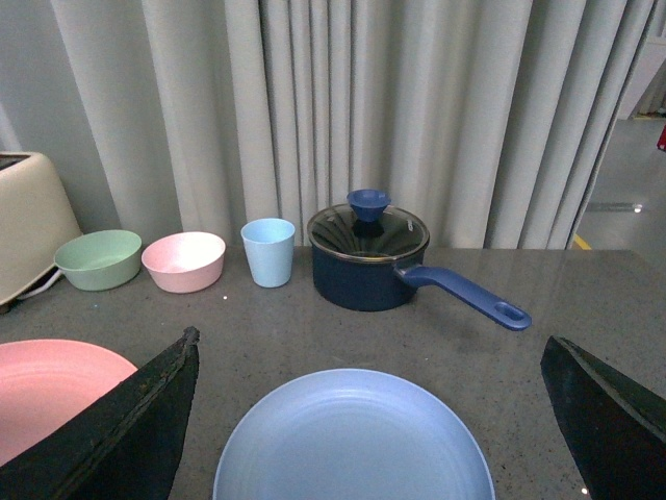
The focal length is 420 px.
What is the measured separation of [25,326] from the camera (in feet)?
1.730

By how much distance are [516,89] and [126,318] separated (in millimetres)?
629

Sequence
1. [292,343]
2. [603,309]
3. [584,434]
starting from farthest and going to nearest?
[603,309] > [292,343] > [584,434]

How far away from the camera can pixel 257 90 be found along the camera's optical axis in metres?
0.567

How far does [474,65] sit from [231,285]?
0.474 metres

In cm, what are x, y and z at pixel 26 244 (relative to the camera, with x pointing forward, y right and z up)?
(57.1, -42.7, 1.5)

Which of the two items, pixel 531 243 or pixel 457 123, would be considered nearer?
pixel 457 123

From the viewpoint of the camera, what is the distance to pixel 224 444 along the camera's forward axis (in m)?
0.385

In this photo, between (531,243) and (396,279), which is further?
(531,243)

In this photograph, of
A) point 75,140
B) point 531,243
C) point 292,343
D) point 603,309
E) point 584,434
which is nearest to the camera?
point 584,434

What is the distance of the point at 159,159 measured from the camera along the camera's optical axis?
0.670m

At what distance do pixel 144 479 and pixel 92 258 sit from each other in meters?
0.668

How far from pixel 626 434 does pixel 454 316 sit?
1.620 feet

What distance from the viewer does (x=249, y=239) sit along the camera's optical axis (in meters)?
0.613

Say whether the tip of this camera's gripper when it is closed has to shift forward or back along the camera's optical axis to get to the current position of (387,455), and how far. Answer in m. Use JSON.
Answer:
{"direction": "forward", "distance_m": 0.264}

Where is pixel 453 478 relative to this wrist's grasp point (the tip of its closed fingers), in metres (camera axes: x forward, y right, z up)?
(0.240, 0.091, -0.163)

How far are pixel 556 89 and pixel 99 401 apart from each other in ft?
2.129

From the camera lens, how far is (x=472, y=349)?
1.634ft

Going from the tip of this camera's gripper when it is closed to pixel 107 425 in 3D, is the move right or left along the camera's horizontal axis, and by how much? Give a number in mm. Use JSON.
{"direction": "left", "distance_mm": 45}

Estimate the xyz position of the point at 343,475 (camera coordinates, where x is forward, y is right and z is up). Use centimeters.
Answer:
(34.9, 0.9, -18.7)

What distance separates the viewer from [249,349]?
493 millimetres

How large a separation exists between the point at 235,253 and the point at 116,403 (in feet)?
2.090

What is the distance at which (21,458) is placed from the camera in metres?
0.062

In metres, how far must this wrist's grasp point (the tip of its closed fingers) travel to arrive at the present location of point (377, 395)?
0.334

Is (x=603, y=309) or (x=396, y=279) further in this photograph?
(x=603, y=309)

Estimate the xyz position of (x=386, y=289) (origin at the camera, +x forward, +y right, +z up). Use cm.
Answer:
(53.7, 6.9, -4.4)

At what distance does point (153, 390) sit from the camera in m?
0.077
